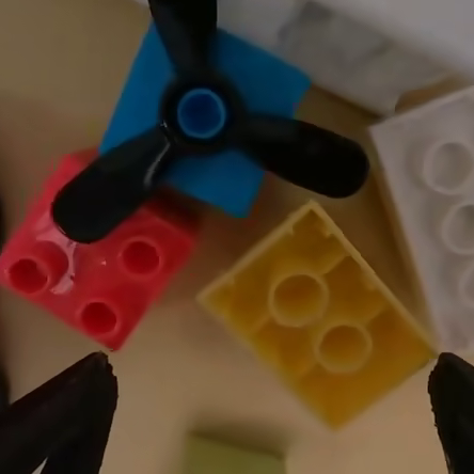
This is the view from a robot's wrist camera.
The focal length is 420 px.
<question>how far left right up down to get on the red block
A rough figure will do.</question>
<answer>left 36mm, up 28mm</answer>
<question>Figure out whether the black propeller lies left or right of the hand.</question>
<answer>left</answer>
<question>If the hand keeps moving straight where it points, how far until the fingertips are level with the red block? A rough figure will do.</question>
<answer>around 7mm</answer>
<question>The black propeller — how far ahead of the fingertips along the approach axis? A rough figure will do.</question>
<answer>around 11mm</answer>
